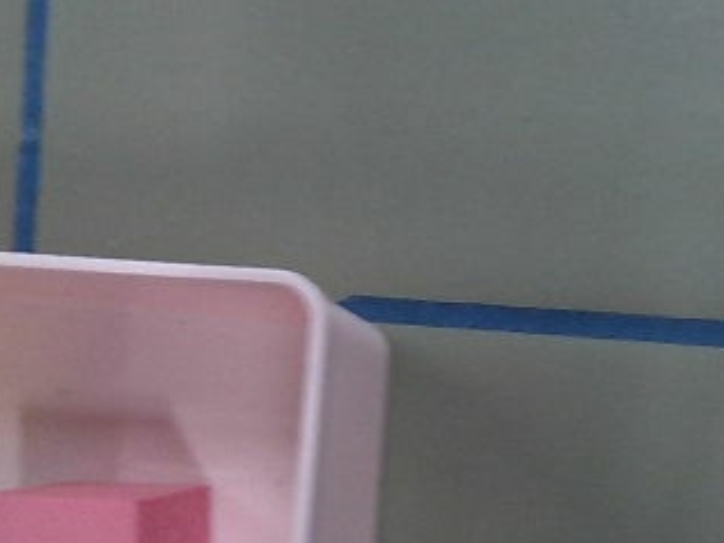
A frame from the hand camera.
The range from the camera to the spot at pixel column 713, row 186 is 0.38 metres.
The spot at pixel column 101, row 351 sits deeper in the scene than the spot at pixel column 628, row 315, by 0.06 metres.
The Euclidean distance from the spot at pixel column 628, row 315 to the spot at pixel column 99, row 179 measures 0.22 metres.
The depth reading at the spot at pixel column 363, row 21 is 0.42 metres.
